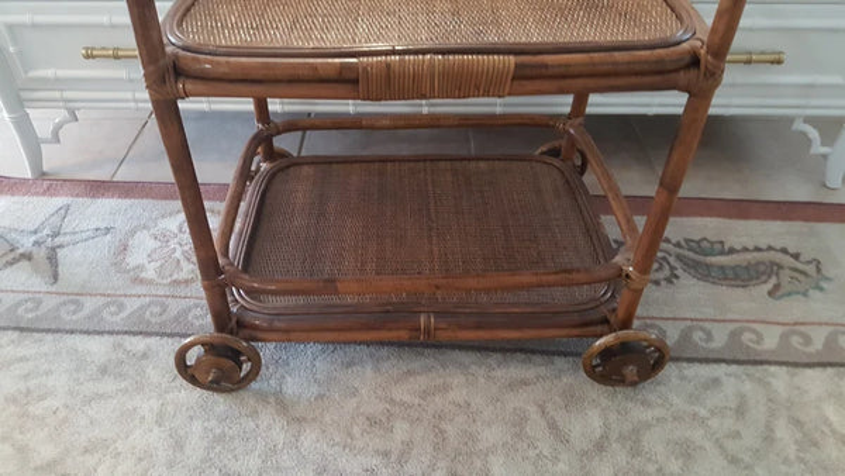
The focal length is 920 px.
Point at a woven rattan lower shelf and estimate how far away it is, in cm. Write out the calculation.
Position in the image: (424, 241)
Edges: (238, 235), (610, 247)
Size in pixels = √((610 - 238)² + (247 - 235)²) = 372 px
True size ≈ 52.4 cm
Depth = focal length × true size / size in pixels = 920 × 52.4 / 372 = 129.6 cm
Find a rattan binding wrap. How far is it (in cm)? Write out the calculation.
Position in the image: (434, 76)
Edges: (359, 79), (513, 73)
Size in pixels = √((513 - 359)² + (79 - 73)²) = 154 px
True size ≈ 16.0 cm
Depth = focal length × true size / size in pixels = 920 × 16.0 / 154 = 95.6 cm
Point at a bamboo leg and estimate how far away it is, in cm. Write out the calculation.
Position in the image: (665, 200)
Edges: (620, 327), (702, 93)
Size in pixels = √((702 - 620)² + (327 - 93)²) = 248 px
True size ≈ 28.3 cm
Depth = focal length × true size / size in pixels = 920 × 28.3 / 248 = 105.0 cm
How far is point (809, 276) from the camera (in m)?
1.399
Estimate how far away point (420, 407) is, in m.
1.204
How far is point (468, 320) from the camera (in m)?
1.184
